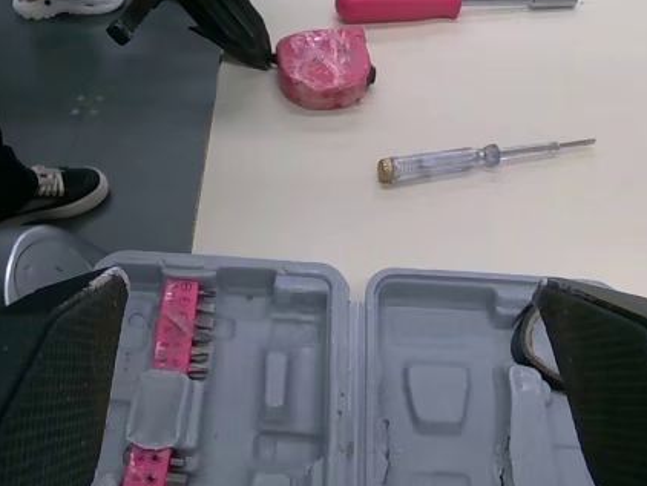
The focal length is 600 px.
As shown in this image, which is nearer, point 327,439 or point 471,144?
point 327,439

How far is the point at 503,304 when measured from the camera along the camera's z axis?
0.285 m

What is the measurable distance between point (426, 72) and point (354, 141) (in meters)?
0.079

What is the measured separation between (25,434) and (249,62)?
1.169 ft

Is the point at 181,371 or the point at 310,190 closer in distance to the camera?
the point at 181,371

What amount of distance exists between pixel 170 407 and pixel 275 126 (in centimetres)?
18.6

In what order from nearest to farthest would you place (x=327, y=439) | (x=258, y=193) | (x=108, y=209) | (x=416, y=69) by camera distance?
(x=327, y=439)
(x=258, y=193)
(x=416, y=69)
(x=108, y=209)

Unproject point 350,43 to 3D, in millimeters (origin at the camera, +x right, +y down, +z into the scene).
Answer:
(16, -126, 383)

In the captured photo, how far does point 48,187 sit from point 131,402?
97.4 centimetres

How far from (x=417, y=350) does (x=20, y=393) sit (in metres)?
0.229

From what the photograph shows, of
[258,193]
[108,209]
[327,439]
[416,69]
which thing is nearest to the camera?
[327,439]

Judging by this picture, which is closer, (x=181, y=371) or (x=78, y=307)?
(x=78, y=307)

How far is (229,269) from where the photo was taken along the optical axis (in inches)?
11.12

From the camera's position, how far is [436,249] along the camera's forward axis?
315mm

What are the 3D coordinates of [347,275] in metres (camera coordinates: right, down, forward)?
(0.011, 0.016, 0.304)

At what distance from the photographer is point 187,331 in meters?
0.265

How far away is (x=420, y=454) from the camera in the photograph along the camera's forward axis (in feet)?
0.815

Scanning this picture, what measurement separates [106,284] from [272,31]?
35.8 centimetres

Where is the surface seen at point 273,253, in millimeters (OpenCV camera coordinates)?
(-26, 6, 310)

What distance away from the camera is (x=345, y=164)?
0.348m

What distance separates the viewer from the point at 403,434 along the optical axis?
0.252 metres

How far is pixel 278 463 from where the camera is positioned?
0.242 metres

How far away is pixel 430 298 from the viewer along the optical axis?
0.287 metres
